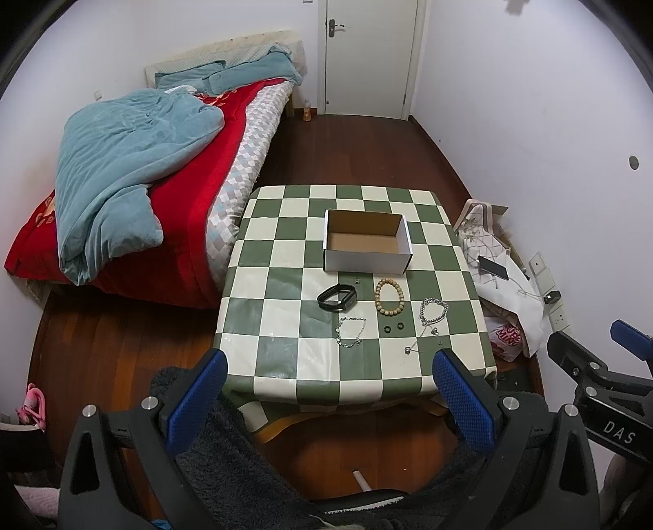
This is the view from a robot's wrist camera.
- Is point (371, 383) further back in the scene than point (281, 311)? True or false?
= False.
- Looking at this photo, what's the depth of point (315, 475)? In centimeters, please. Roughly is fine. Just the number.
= 61
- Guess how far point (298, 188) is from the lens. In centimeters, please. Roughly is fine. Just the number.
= 69
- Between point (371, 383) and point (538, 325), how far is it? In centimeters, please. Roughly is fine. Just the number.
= 74
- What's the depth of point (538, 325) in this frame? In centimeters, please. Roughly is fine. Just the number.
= 66
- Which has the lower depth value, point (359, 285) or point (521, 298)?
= point (359, 285)
